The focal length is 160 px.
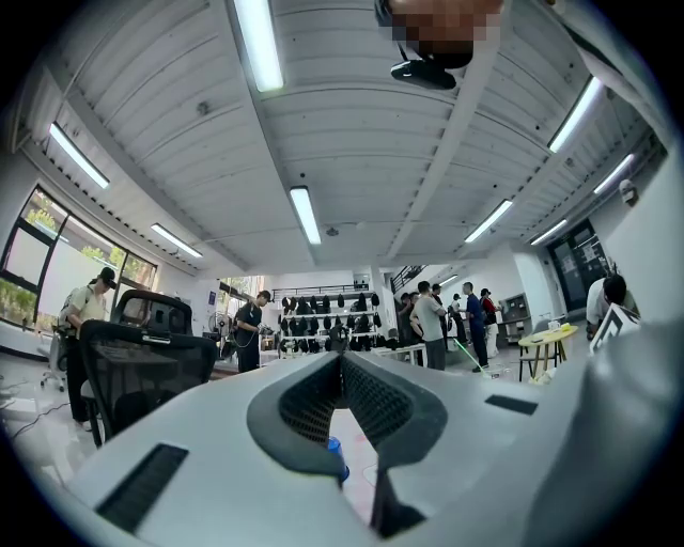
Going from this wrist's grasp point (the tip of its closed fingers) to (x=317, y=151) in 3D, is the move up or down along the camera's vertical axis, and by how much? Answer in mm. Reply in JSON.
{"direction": "up", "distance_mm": 1414}

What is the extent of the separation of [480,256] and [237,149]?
572.9cm

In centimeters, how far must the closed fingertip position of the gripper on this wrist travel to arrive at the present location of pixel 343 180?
223.6

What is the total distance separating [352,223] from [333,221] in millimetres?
319

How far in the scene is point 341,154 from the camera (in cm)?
159.1

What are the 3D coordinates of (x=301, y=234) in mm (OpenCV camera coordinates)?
(-731, -752, 2996)

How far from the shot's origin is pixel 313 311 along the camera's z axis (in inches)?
126.36

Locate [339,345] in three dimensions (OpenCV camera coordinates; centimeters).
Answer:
(-0.8, 62.3, 133.2)

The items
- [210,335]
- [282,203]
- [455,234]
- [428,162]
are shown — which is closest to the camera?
[428,162]

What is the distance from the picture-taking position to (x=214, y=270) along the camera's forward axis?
158.91 inches

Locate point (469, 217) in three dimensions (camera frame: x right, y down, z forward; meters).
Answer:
(2.592, -1.133, 2.641)

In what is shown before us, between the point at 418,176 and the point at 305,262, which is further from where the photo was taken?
the point at 305,262

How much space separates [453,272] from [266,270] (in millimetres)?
5489

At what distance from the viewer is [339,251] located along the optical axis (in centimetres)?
377.9

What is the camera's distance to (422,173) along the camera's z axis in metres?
1.831

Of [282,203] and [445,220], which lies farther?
[445,220]

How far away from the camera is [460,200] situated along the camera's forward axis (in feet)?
7.325

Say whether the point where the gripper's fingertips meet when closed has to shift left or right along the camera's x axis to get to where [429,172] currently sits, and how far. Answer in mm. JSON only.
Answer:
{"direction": "right", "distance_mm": 1153}

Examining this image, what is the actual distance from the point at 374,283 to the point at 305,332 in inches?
76.08

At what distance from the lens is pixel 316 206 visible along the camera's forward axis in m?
2.370

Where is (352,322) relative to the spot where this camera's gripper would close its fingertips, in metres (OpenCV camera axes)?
(0.219, 0.871, 2.900)

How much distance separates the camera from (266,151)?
1.239m

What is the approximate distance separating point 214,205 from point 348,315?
303.1 centimetres

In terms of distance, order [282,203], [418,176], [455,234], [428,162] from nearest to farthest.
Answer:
[428,162] < [418,176] < [282,203] < [455,234]

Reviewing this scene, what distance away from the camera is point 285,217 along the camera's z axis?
251.3cm

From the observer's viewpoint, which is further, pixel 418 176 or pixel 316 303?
pixel 316 303

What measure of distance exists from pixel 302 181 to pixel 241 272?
3345 millimetres
